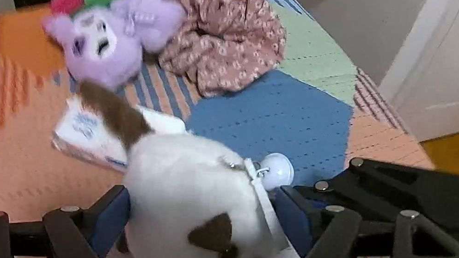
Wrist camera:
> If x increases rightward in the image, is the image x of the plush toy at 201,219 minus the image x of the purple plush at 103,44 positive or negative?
positive
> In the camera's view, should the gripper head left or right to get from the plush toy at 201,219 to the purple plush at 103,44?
left
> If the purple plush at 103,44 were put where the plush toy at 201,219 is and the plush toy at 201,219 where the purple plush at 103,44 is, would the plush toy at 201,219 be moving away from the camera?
yes
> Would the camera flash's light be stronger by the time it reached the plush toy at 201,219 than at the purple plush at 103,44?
yes
